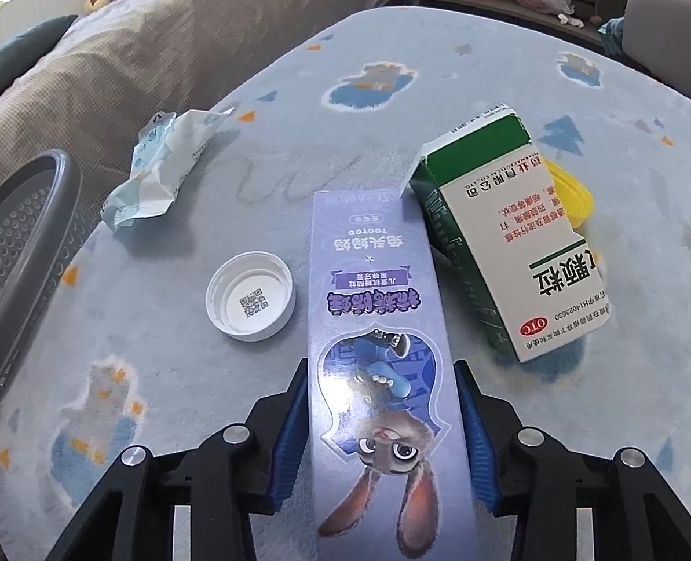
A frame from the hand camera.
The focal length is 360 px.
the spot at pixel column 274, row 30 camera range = 0.706 metres
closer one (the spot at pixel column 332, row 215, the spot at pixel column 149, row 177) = the spot at pixel column 332, row 215
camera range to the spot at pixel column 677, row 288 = 0.132 metres
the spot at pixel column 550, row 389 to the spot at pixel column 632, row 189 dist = 0.155 metres
